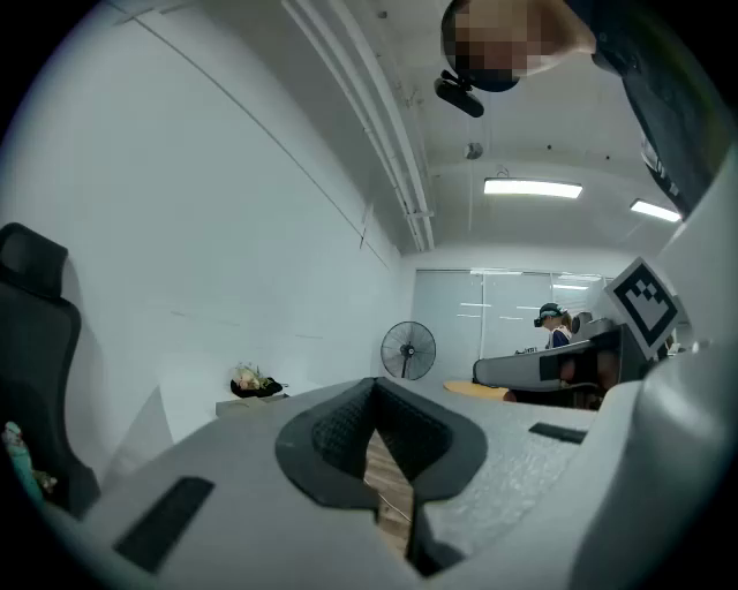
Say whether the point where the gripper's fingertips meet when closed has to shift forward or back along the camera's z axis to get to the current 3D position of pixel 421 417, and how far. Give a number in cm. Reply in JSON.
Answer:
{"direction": "back", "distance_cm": 4.3}

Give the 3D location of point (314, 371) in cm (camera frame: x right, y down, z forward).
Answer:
(-44.2, 61.5, 122.9)

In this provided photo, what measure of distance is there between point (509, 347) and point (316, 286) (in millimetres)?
2673

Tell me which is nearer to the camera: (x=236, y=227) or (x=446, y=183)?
(x=236, y=227)

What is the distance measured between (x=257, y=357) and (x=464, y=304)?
2.72 meters

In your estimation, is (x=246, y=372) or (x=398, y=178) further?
(x=398, y=178)

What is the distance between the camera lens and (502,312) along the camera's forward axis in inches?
89.28

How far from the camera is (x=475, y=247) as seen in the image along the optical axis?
9.065 feet

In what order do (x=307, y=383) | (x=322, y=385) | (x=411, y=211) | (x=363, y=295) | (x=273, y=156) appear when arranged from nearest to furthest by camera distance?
1. (x=273, y=156)
2. (x=307, y=383)
3. (x=322, y=385)
4. (x=363, y=295)
5. (x=411, y=211)

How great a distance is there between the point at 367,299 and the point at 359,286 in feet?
0.75

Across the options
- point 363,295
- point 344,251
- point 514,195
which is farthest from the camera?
point 514,195

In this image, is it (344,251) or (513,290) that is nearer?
(344,251)

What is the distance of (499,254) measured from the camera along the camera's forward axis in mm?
2537

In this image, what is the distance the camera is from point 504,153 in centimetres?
161.1

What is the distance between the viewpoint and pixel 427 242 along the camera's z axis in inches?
115.53

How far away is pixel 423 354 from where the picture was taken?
222.0 cm

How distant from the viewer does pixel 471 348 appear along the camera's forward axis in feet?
7.56

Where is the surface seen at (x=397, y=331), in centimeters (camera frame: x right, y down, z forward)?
(36.5, 57.0, 244.4)

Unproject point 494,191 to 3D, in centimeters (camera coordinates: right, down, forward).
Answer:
(146.4, -120.0, 166.1)

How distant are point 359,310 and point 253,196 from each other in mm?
1393

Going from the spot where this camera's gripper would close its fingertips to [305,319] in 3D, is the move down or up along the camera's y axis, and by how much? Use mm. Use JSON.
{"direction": "down", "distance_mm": 146}

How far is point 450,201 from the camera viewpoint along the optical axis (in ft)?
9.69

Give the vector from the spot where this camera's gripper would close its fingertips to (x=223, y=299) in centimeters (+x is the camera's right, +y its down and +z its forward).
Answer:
(-72.9, -1.8, 58.3)

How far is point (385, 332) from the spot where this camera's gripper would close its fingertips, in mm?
2479

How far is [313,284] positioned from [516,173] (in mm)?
2892

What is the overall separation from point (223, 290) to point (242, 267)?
159mm

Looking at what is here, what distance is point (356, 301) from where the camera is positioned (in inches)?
71.30
